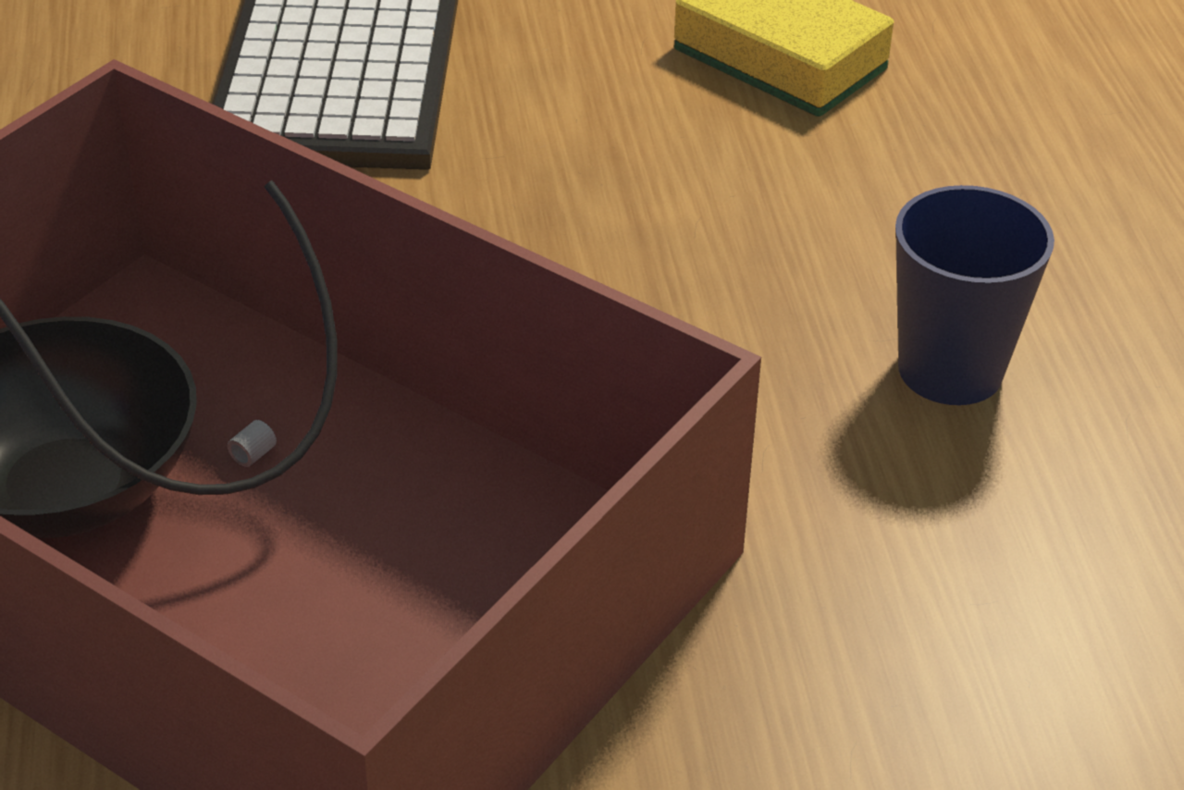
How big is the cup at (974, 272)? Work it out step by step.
Real size ≈ 10.7 cm
Endpoints: (974, 186), (974, 402)
Size in the image = 402 - 186 = 216 px
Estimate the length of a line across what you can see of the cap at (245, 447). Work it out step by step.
Real size ≈ 2.3 cm
Endpoints: (233, 458), (269, 428)
Size in the image = √((269 - 233)² + (458 - 428)²) = 47 px
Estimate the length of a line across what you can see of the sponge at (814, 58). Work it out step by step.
Real size ≈ 11.7 cm
Endpoints: (693, 58), (888, 58)
Size in the image = 888 - 693 = 195 px
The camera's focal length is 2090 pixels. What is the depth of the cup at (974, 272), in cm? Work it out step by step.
Depth = focal length × real size / size in the image = 2090 × 10.7 / 216 = 103.5 cm
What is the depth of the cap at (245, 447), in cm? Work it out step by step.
Depth = focal length × real size / size in the image = 2090 × 2.3 / 47 = 102.3 cm
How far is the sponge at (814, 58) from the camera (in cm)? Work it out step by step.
Depth = focal length × real size / size in the image = 2090 × 11.7 / 195 = 125.4 cm
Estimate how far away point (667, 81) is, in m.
1.248
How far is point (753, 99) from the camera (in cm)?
123.6
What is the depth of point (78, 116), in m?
1.029
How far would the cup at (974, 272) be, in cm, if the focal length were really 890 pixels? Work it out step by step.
Depth = focal length × real size / size in the image = 890 × 10.7 / 216 = 44.1 cm
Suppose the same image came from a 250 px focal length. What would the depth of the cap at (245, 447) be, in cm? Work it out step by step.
Depth = focal length × real size / size in the image = 250 × 2.3 / 47 = 12.2 cm
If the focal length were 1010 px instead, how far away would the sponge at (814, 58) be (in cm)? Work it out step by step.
Depth = focal length × real size / size in the image = 1010 × 11.7 / 195 = 60.6 cm
